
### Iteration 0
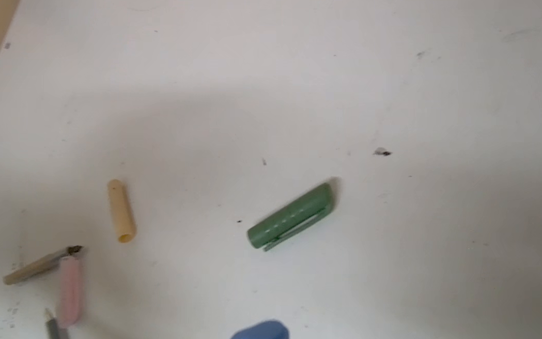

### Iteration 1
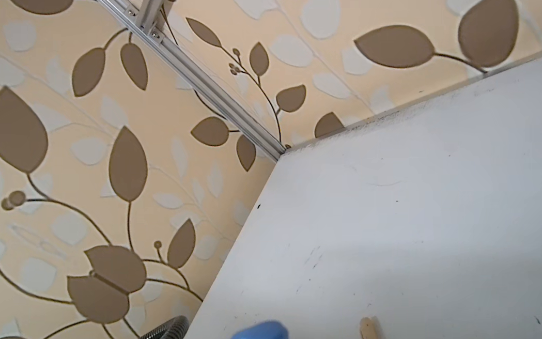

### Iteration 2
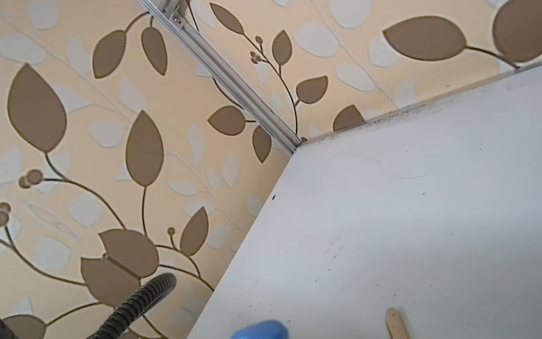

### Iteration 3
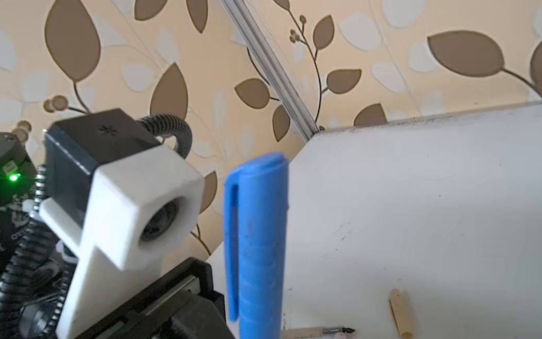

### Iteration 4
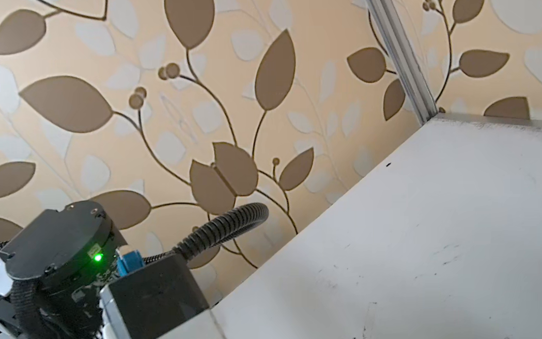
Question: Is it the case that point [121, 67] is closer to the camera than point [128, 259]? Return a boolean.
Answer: False

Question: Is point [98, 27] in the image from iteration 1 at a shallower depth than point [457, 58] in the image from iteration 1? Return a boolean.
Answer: False

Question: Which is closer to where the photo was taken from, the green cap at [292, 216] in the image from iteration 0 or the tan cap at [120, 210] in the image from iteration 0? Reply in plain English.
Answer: Of the green cap at [292, 216] in the image from iteration 0 and the tan cap at [120, 210] in the image from iteration 0, the one in front from the camera's view is the green cap.

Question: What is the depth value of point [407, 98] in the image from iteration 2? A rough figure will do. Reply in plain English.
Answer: Looking through the camera, point [407, 98] in the image from iteration 2 is about 25 inches away.

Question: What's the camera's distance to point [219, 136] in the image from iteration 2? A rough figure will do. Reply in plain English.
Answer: Point [219, 136] in the image from iteration 2 is at a depth of 34 inches.

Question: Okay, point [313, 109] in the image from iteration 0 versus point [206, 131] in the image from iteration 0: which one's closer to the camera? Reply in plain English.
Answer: When point [313, 109] in the image from iteration 0 and point [206, 131] in the image from iteration 0 are compared by distance to the camera, the closer is point [313, 109] in the image from iteration 0.

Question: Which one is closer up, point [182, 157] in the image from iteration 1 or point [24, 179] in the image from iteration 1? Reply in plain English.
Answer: Of point [182, 157] in the image from iteration 1 and point [24, 179] in the image from iteration 1, nearest the camera position is point [24, 179] in the image from iteration 1.

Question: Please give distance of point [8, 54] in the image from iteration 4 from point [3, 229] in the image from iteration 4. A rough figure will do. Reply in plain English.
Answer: The actual distance between point [8, 54] in the image from iteration 4 and point [3, 229] in the image from iteration 4 is close to 12 inches.

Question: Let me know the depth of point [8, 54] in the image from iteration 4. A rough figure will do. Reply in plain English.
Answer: The image puts point [8, 54] in the image from iteration 4 at a depth of 24 inches.

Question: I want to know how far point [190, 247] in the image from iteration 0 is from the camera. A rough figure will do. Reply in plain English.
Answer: The camera sees point [190, 247] in the image from iteration 0 at a depth of 10 inches.

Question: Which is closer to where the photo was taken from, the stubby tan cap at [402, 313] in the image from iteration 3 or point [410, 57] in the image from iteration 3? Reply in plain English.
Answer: For the stubby tan cap at [402, 313] in the image from iteration 3 versus point [410, 57] in the image from iteration 3, closer to the camera is the stubby tan cap at [402, 313] in the image from iteration 3.

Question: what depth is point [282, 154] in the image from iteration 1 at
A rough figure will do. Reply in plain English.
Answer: Point [282, 154] in the image from iteration 1 lies at roughly 35 inches from the camera.

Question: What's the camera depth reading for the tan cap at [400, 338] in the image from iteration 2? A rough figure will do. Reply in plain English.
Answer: The camera is separated from the tan cap at [400, 338] in the image from iteration 2 by 13 inches.

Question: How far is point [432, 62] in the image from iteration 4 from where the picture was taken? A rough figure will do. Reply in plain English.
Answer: The depth of point [432, 62] in the image from iteration 4 is 31 inches.

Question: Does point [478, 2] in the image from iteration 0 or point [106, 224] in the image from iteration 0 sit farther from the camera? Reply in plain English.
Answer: Comparing point [106, 224] in the image from iteration 0 and point [478, 2] in the image from iteration 0, the more distant object is point [106, 224] in the image from iteration 0.

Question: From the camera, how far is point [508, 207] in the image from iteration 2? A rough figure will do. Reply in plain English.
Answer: Point [508, 207] in the image from iteration 2 lies at roughly 14 inches from the camera.

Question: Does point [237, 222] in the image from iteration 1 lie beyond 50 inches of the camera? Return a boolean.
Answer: False

